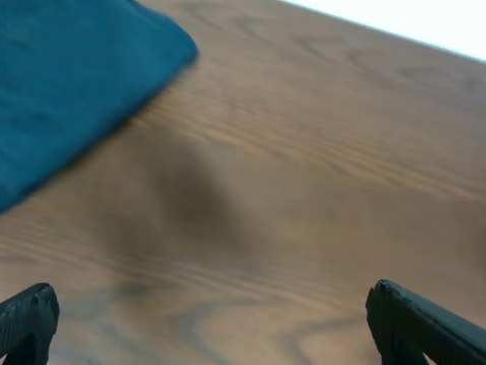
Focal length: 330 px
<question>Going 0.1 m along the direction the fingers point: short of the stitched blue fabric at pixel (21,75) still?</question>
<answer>yes</answer>
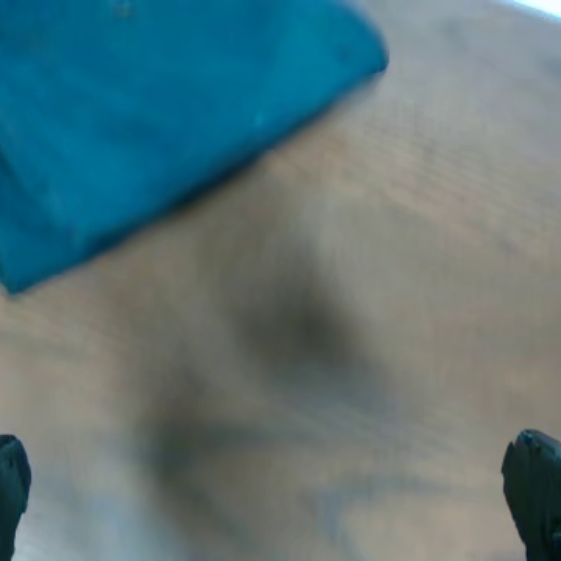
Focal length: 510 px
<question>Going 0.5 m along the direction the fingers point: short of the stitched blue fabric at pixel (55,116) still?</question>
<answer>no</answer>
